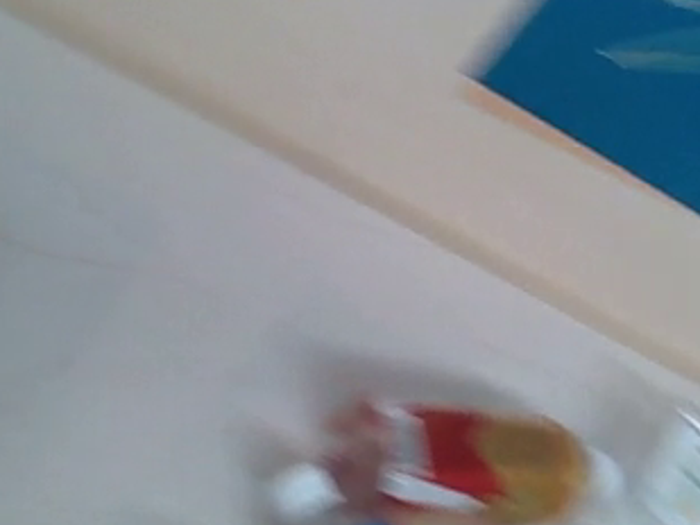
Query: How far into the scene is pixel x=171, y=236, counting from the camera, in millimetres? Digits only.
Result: 547
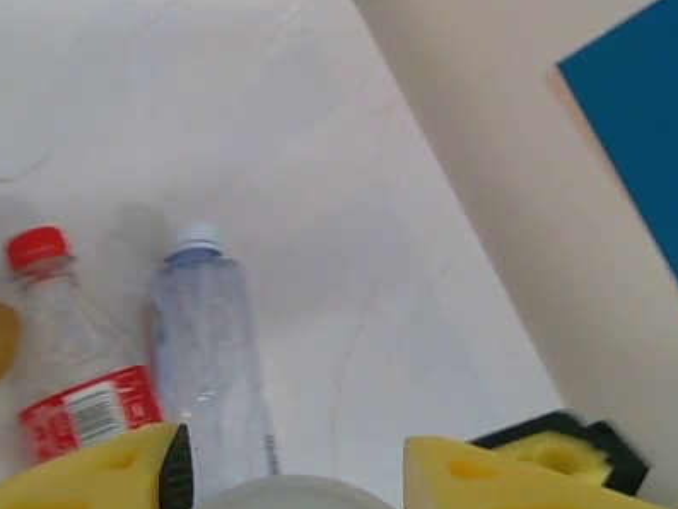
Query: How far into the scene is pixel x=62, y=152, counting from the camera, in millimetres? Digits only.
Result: 390
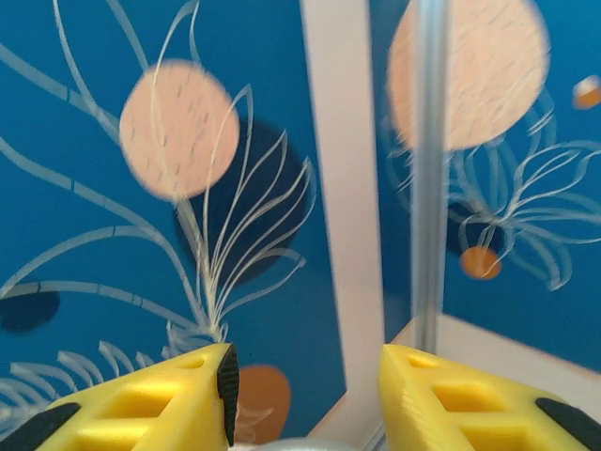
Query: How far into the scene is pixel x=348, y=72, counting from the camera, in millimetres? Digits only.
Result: 424
